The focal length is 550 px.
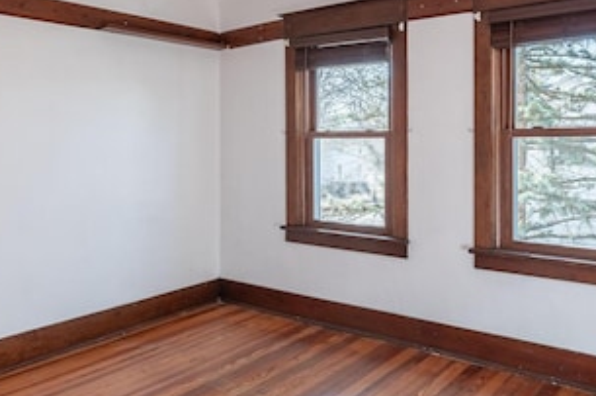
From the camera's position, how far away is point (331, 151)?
4103 millimetres

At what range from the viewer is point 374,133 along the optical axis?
3748 millimetres

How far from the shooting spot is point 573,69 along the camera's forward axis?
2.82 meters

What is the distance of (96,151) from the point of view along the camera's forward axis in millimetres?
3984

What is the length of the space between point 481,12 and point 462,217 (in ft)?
4.07

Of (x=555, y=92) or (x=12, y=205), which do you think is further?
(x=12, y=205)

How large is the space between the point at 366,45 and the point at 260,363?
7.13 feet

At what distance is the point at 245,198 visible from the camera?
15.0 ft

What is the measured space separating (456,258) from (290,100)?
1.74 meters

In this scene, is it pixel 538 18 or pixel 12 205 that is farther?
pixel 12 205

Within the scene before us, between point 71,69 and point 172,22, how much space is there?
90 cm

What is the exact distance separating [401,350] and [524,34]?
2106 mm

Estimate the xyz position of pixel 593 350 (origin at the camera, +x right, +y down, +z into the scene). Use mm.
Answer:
(1586, 813, 2803)

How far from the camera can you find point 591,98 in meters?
2.76

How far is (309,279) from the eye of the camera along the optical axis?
13.7ft

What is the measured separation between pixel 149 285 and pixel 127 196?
2.29ft

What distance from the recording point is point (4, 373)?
360cm

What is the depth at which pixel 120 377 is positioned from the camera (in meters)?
3.43

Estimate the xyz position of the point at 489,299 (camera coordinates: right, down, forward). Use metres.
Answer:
(1.15, 0.60, 3.19)

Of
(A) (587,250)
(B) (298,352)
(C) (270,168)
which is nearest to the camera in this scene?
(A) (587,250)

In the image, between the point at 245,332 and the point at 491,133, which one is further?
the point at 245,332

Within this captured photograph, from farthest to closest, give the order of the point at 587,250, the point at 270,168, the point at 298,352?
1. the point at 270,168
2. the point at 298,352
3. the point at 587,250

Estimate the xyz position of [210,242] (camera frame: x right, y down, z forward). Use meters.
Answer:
(-0.69, 0.35, 4.76)
